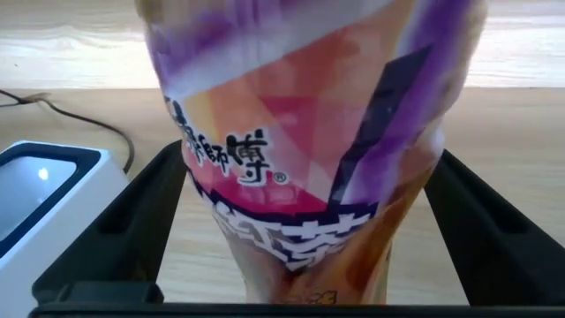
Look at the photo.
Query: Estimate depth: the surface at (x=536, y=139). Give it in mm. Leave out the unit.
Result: 287
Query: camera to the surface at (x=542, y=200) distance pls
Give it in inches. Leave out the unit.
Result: 8.9
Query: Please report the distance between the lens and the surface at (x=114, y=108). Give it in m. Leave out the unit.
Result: 0.431
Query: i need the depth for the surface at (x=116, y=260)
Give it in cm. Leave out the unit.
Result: 6.8
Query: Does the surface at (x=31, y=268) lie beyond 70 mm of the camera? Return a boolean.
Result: True
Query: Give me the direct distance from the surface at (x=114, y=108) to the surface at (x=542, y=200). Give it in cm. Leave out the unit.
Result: 51.3
